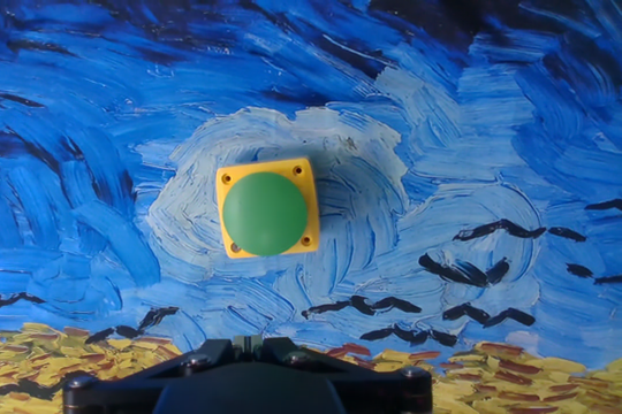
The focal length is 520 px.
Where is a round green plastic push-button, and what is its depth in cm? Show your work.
Position in the image: (265, 207)
Edge pixels: (222, 214), (306, 214)
Size in the image = 306 - 222 = 84 px
Physical size ~ 5.8 cm
Depth = focal length * physical size / size in the image = 520 * 5.8 / 84 = 35.9 cm
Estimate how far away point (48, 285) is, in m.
0.473
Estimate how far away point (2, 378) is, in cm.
48.9
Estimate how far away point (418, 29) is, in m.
0.408
